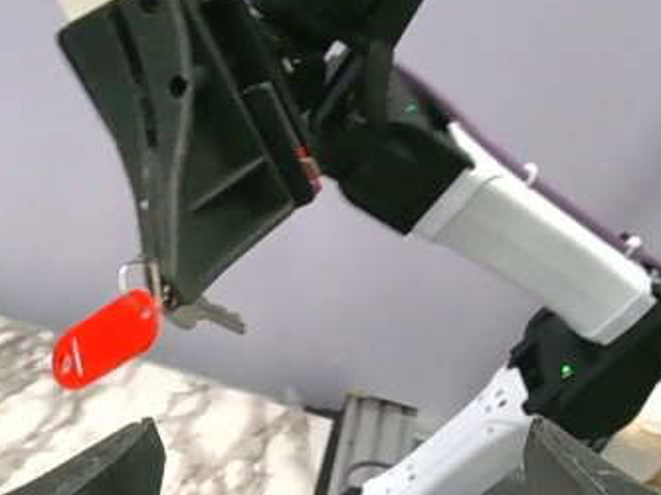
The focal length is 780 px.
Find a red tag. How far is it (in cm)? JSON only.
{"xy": [121, 331], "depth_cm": 27.0}
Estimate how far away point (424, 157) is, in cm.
40.1
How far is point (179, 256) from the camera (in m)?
0.261
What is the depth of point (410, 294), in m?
0.910
